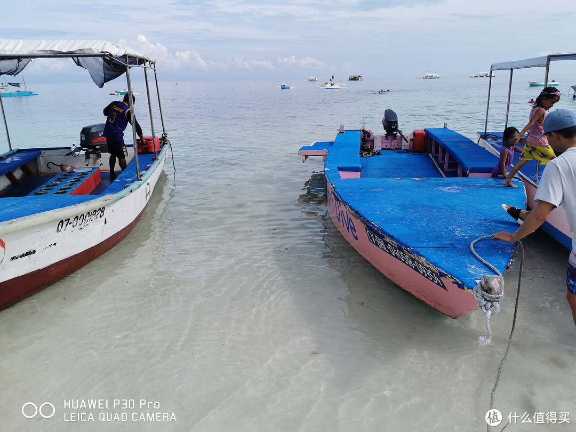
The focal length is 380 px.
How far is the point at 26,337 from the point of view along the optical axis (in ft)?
12.9

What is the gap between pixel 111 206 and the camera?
17.6 ft

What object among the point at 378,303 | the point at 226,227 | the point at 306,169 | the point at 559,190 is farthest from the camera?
the point at 306,169

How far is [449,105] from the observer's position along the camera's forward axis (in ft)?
116

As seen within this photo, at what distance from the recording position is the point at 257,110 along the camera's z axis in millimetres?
33625

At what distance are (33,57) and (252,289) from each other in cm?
477

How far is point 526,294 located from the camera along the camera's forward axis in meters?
4.47

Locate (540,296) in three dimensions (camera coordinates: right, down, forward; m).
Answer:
(2.90, 0.92, 4.40)

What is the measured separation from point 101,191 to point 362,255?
208 inches

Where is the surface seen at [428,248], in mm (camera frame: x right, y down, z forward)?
(1237, 284, 3377)

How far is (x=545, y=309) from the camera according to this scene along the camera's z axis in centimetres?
416

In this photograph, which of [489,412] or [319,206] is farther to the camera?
[319,206]

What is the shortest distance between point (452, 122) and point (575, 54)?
1928cm

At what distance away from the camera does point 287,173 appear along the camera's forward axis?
1064 centimetres

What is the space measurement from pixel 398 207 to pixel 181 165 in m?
9.15

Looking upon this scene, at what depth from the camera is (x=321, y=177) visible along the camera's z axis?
1009cm

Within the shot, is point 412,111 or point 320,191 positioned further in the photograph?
point 412,111

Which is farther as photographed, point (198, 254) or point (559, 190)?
point (198, 254)

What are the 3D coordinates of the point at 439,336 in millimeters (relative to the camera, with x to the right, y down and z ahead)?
(1498, 1193, 3787)

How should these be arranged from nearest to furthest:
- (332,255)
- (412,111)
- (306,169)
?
(332,255), (306,169), (412,111)

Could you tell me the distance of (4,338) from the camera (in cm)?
392

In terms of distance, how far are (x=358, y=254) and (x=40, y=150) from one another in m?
7.37

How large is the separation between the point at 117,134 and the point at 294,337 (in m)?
5.47
